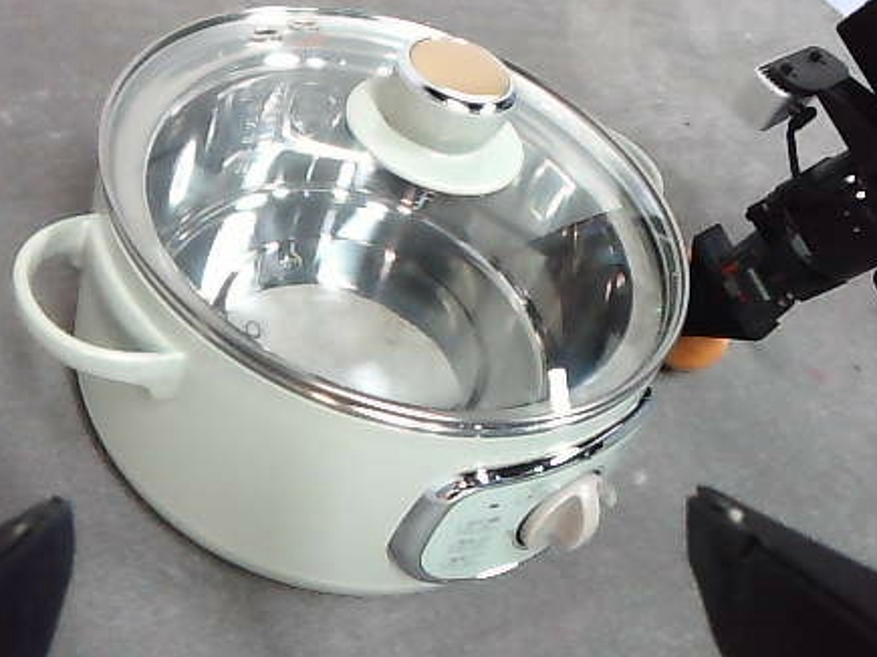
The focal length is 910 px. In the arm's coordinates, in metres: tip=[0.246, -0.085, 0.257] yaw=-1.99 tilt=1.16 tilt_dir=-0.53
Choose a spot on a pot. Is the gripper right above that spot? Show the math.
Pot: pixel (327, 458)
Going straight down, the gripper lands: below the picture
Error right in the picture ≈ 0.014 m
Error up in the picture ≈ 0.110 m
Picture right, in the arm's axes = (cos(yaw), sin(yaw)) = (cos(-1.99), sin(-1.99)) = (-0.407, -0.913)
Picture up, in the arm's axes = (-sin(yaw), cos(yaw)) = (0.913, -0.407)
Move = error right × picture right + error up × picture up = 0.014 × (-0.407, -0.913) + 0.110 × (0.913, -0.407) = (0.095, -0.058) m
Goal = tip + move = (0.246, -0.085) + (0.095, -0.058) = (0.341, -0.143) m
Length of the move = √(0.095² + (-0.058)²) = 0.111 m
Lined up (within 0.02 m)? 0.111 ≥ 0.02, so no
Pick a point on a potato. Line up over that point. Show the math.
Potato: pixel (698, 353)
Going straight down, the gripper lands: below the picture
Error right in the picture ≈ 0.246 m
Error up in the picture ≈ 0.297 m
Picture right, in the arm's axes = (cos(yaw), sin(yaw)) = (cos(-1.99), sin(-1.99)) = (-0.407, -0.913)
Picture up, in the arm's axes = (-sin(yaw), cos(yaw)) = (0.913, -0.407)
Move = error right × picture right + error up × picture up = 0.246 × (-0.407, -0.913) + 0.297 × (0.913, -0.407) = (0.171, -0.345) m
Goal = tip + move = (0.246, -0.085) + (0.171, -0.345) = (0.417, -0.430) m
Length of the move = √(0.171² + (-0.345)²) = 0.385 m
Lined up to begin with (within 0.02 m)? 0.385 ≥ 0.02, so no
